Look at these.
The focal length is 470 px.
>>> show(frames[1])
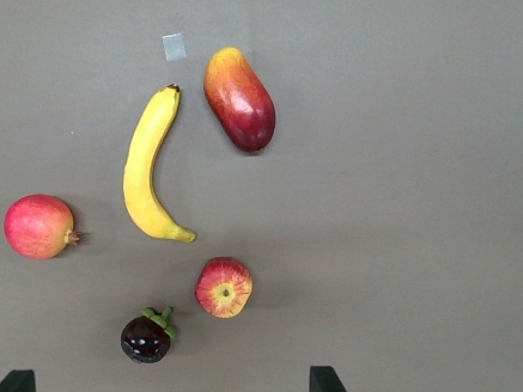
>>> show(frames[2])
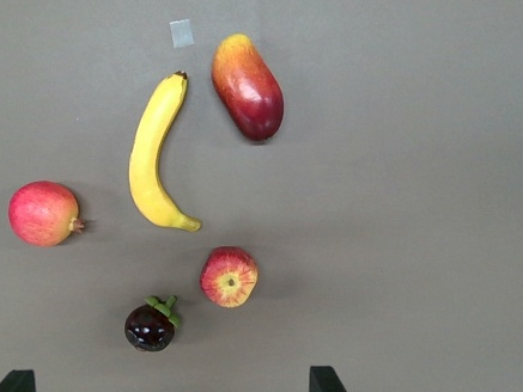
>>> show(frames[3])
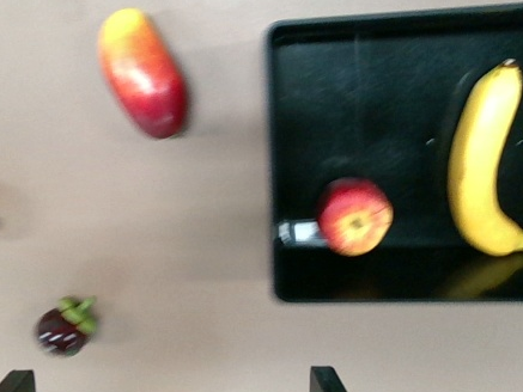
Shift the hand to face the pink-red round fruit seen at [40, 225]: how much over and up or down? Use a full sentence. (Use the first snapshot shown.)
To line the gripper up with the pink-red round fruit seen at [40, 225], it should move 17.6 cm left and 0.6 cm up.
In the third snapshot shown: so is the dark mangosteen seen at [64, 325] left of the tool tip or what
Yes
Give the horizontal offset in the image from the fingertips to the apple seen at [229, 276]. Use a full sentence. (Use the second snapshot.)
In the left-right direction, the apple seen at [229, 276] is displaced from the claw by 3.7 cm right.
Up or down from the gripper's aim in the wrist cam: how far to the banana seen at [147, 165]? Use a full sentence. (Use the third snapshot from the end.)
Looking through the wrist camera, the vertical separation between the gripper's forward line and the banana seen at [147, 165] is 7.3 cm up.
